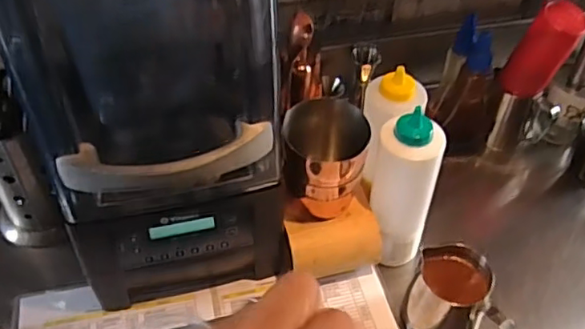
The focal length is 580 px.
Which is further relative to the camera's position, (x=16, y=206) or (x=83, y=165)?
(x=16, y=206)

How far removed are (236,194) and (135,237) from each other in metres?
0.111

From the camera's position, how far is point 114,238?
1.900 feet

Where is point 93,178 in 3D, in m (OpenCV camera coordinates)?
(-0.171, 0.013, 0.511)

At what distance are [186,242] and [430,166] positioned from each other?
0.269 m

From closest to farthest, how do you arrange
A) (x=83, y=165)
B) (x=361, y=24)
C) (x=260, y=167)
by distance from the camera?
(x=83, y=165) < (x=260, y=167) < (x=361, y=24)

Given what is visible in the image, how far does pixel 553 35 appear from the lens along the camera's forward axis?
0.731 m

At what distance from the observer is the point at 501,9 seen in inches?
37.08

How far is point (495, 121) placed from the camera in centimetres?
88.3

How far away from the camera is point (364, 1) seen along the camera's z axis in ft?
2.867

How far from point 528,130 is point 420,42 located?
22.1cm

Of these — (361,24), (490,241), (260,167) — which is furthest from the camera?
(361,24)

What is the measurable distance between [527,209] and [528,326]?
21.5 cm

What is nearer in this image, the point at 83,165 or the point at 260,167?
the point at 83,165

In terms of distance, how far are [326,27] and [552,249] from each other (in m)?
0.450

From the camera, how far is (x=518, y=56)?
785 millimetres

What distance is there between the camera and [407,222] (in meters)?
0.680

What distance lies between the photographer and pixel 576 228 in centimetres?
78.7

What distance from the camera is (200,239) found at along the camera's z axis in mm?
615

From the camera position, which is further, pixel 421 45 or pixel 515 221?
pixel 421 45

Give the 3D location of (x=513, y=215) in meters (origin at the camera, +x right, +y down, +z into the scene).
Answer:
(0.319, 0.074, 0.829)

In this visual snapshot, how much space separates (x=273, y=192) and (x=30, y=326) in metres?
0.310

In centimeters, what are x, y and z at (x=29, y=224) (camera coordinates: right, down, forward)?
(-31.9, 7.4, 71.9)
